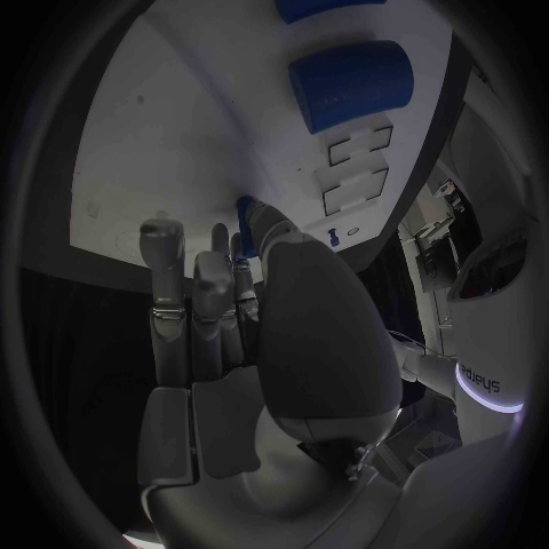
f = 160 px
[request] Estimate depth: pixel [166, 158].
[reply] 2.8 inches.
[request] What distance separates pixel [180, 164] from the camera?
[reply] 3.1 inches.
[request] With pixel [328, 205] as zero, what's the depth of pixel [292, 207]?
[reply] 1.1 inches.
